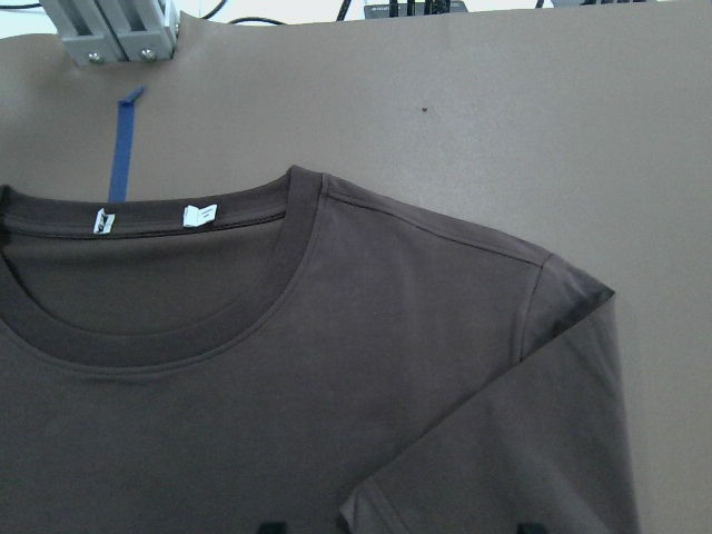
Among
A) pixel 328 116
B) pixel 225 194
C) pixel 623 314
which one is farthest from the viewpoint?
pixel 328 116

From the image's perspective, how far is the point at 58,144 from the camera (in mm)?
314

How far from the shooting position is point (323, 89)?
1.081 ft

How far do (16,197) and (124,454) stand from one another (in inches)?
6.50

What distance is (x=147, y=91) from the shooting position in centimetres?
32.9

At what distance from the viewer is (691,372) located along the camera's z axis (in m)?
0.261

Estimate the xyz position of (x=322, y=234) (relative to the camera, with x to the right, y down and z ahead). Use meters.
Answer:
(-0.020, -0.018, 0.290)

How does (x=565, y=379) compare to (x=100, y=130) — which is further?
(x=100, y=130)

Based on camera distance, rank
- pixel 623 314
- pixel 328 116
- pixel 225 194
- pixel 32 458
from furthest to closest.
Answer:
pixel 328 116, pixel 225 194, pixel 623 314, pixel 32 458

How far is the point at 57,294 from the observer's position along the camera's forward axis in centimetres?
27.7

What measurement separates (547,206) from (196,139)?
0.702ft

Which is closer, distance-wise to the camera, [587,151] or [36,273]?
[36,273]

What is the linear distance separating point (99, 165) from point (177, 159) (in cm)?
4.6

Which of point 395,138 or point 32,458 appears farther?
point 395,138

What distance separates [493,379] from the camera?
0.853 feet

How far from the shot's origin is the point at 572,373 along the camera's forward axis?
0.854 ft

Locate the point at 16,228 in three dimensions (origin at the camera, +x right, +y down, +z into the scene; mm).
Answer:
(-194, -21, 291)

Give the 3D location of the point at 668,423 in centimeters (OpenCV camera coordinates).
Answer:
(15.3, 7.8, 25.2)

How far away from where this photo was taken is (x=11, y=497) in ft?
0.780

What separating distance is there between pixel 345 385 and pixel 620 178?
0.202m

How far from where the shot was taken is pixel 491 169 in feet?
1.007

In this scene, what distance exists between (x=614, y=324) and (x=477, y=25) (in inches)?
8.56

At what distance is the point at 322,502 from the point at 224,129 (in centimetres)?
22.0
